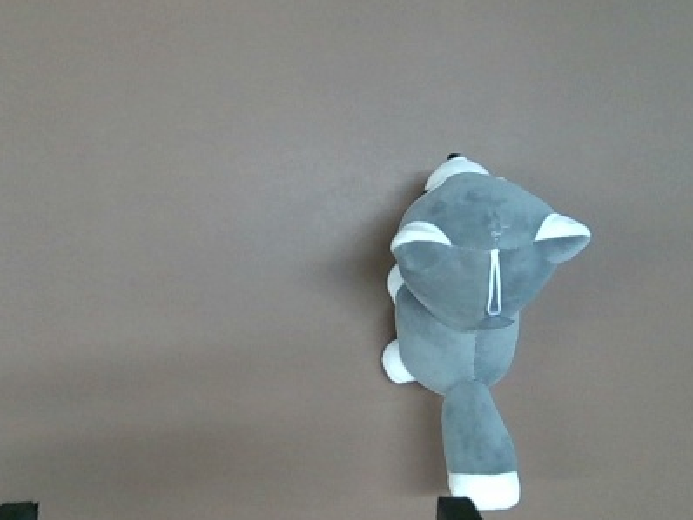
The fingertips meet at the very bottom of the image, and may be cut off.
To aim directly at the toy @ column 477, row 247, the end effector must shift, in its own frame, up.
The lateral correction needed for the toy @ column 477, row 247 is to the right.
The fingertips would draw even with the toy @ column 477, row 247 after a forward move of 30.8 centimeters.
